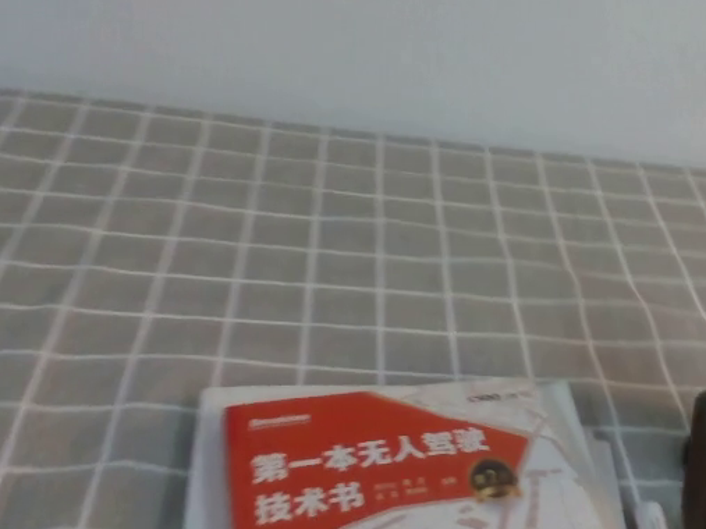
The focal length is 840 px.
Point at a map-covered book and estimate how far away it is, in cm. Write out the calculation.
Position in the image: (443, 490)
Edges: (230, 489), (592, 489)
Apparent size = 592 − 230 = 362 px
Actual size ≈ 17.8 cm
Distance from the camera = focal length × actual size / apparent size = 840 × 17.8 / 362 = 41.3 cm
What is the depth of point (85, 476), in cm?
42.5
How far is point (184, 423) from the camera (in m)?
0.46
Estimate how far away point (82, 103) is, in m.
0.70
